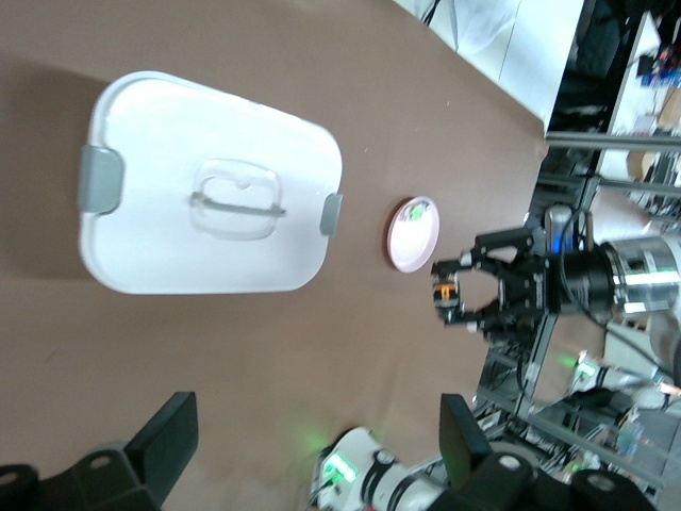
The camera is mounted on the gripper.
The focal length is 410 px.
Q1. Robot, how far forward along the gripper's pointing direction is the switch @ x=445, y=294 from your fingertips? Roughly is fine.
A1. roughly 29 cm

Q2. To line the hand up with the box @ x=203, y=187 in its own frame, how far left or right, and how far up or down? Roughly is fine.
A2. left 15 cm / up 12 cm

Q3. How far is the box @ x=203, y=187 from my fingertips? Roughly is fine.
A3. roughly 38 cm

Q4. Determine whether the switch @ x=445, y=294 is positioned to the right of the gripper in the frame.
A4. yep

